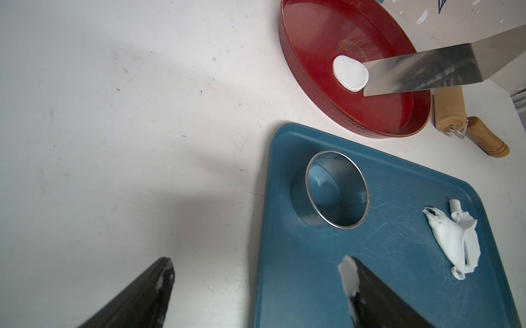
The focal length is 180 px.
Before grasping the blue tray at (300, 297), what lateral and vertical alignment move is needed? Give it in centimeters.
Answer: right by 3.7, down by 9.1
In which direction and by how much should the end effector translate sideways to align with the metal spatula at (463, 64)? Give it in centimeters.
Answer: right by 25.6
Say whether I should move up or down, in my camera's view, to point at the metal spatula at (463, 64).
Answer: up
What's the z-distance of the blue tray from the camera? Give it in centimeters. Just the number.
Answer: 16.6
